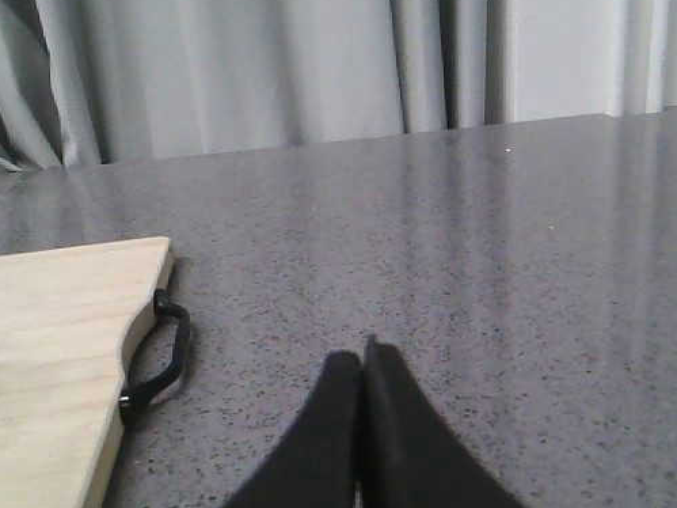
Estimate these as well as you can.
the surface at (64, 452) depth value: 254 millimeters
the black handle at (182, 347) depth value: 338 millimeters
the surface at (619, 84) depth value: 760 millimeters
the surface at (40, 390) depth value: 297 millimeters
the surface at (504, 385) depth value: 298 millimeters
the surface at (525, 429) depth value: 269 millimeters
